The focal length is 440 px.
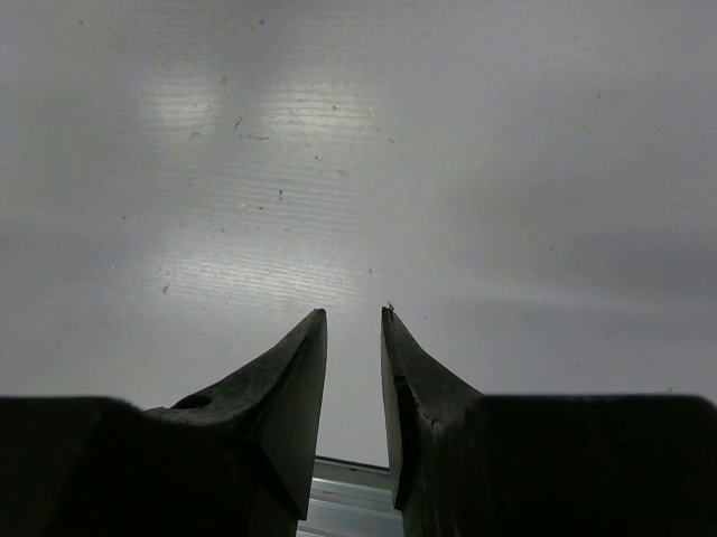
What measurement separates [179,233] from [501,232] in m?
0.210

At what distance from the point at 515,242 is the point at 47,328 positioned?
1.131 feet

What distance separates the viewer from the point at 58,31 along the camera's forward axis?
28.5 centimetres

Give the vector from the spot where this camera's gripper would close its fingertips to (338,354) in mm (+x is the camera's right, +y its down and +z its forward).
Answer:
(-14, 40, 145)

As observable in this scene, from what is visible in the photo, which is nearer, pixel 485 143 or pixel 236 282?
pixel 485 143

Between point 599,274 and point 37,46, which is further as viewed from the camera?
point 37,46

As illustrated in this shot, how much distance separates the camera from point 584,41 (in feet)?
0.770

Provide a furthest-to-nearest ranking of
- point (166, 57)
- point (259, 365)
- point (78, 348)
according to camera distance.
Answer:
1. point (78, 348)
2. point (166, 57)
3. point (259, 365)

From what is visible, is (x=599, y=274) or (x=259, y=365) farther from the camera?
(x=599, y=274)

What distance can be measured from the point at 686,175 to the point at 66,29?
1.273 feet

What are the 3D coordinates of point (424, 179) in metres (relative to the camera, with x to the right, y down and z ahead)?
(0.034, -0.052, 0.263)

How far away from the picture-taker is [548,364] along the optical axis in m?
0.271

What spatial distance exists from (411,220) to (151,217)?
17.7cm

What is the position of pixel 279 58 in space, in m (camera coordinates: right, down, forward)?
(-0.053, -0.125, 0.264)

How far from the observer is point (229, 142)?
0.279m

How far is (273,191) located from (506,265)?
152 mm

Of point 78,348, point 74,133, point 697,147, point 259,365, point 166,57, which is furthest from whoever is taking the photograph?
point 78,348

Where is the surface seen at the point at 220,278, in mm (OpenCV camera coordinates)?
(-100, 8, 298)

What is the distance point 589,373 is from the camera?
268mm

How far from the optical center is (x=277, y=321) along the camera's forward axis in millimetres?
297

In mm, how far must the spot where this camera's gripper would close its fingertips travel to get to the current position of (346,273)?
134

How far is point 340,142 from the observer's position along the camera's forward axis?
0.267m

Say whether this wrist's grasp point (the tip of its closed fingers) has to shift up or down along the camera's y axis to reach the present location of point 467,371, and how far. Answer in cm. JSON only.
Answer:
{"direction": "down", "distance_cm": 4.9}

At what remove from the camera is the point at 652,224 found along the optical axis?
24.6 centimetres

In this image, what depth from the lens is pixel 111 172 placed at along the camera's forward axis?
0.976 ft

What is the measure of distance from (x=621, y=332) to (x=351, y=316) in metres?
0.164

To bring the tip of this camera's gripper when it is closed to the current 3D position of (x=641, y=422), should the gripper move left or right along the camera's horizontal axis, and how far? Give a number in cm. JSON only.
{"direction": "right", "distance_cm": 2.6}
